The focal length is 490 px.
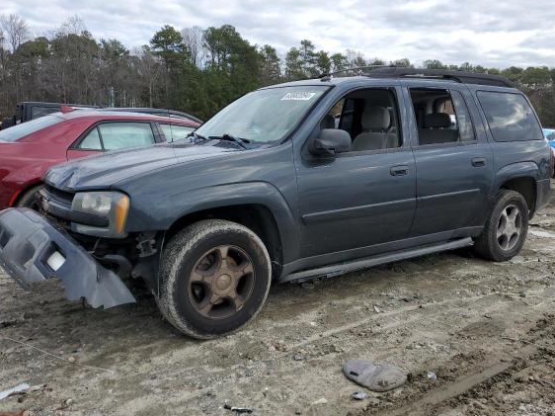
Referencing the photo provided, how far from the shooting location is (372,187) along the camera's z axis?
4002mm

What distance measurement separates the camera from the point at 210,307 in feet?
11.1

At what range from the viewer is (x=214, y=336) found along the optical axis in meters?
3.37

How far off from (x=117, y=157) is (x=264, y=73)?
71504 millimetres

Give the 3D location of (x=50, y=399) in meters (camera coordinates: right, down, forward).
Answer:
(-1.25, 1.06, 2.66)

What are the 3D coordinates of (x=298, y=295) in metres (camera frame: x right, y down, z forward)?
(0.19, 0.79, 4.33)

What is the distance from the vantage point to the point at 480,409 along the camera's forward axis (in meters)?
2.65

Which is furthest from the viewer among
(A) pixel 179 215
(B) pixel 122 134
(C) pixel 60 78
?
(C) pixel 60 78

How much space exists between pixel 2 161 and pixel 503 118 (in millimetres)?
5383

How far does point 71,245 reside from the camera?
3068mm

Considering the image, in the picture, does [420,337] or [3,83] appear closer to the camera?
[420,337]

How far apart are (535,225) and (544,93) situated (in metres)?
76.0

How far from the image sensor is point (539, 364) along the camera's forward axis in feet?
10.3

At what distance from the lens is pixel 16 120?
1473 cm

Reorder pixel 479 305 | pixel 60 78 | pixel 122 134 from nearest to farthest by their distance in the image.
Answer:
pixel 479 305, pixel 122 134, pixel 60 78

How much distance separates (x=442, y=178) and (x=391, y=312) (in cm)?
138

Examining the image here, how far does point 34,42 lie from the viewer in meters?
71.2

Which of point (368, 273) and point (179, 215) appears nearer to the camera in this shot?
point (179, 215)

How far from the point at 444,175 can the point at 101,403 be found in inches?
134

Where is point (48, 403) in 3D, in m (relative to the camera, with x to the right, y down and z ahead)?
(-1.25, 1.07, 2.62)

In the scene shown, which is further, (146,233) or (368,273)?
(368,273)

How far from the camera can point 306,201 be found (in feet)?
12.0

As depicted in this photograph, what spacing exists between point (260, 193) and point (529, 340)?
2.22 metres
